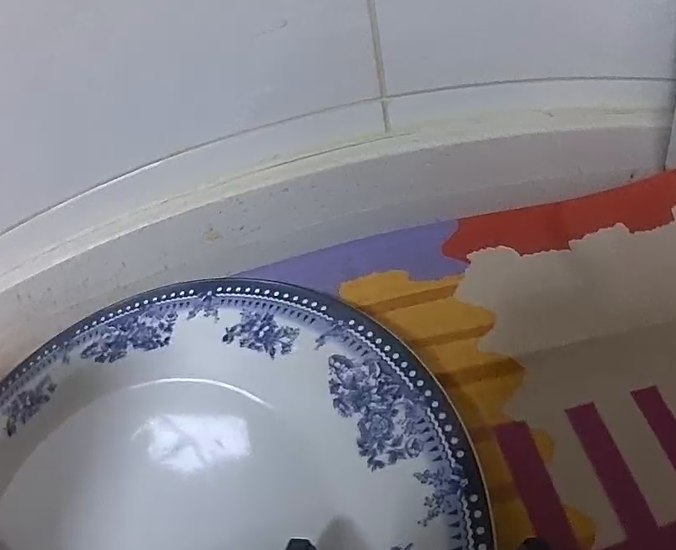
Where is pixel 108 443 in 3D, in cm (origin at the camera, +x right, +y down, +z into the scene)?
(-8.3, 5.3, 16.2)

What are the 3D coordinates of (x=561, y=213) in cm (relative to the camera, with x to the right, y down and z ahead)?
(9.3, -3.0, 20.5)

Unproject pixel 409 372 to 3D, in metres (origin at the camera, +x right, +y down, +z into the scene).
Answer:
(0.020, 0.028, 0.145)

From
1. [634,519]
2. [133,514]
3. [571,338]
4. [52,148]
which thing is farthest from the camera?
[52,148]

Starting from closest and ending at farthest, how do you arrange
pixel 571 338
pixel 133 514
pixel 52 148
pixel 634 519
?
1. pixel 634 519
2. pixel 133 514
3. pixel 571 338
4. pixel 52 148

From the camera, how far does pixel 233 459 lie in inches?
5.72

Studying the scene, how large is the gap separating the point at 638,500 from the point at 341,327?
0.10 meters

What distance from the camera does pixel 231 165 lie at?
20.5cm

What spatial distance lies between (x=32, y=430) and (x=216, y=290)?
9.4cm

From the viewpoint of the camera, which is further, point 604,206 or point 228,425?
point 604,206

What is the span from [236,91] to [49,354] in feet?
0.43

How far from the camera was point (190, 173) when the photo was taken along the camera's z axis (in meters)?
0.20

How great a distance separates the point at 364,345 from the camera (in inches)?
6.22

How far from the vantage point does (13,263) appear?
0.669 ft

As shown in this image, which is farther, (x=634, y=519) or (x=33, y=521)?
(x=33, y=521)

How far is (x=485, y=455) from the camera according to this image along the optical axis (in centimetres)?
13.3

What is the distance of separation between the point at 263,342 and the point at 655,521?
13.4 cm

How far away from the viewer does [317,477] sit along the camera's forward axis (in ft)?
0.43

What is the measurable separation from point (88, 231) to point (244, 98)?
0.276 feet

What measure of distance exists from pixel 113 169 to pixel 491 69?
0.518ft

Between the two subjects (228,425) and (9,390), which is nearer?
(228,425)

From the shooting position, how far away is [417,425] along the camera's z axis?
13.2 cm

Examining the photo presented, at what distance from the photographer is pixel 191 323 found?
190mm
